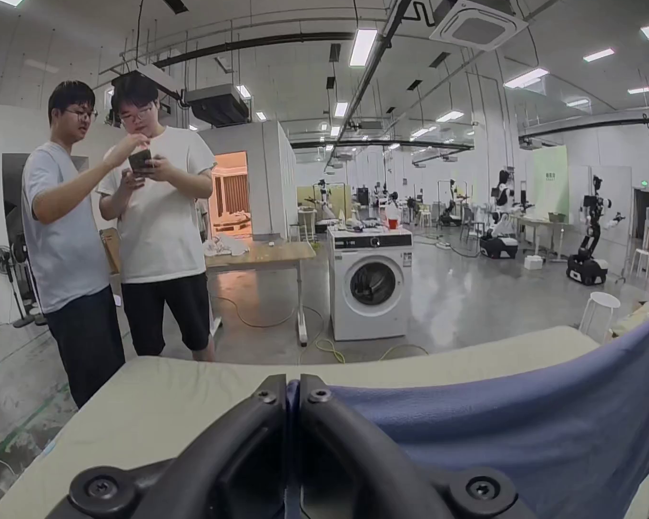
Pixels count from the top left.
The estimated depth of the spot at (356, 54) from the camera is 11.3 ft.
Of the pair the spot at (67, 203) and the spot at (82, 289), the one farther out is the spot at (82, 289).
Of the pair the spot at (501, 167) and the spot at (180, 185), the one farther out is the spot at (501, 167).
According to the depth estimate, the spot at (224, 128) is 19.4 ft from the camera.
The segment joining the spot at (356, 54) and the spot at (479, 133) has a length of 13.9 ft.
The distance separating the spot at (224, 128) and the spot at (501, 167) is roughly 23.0 ft.
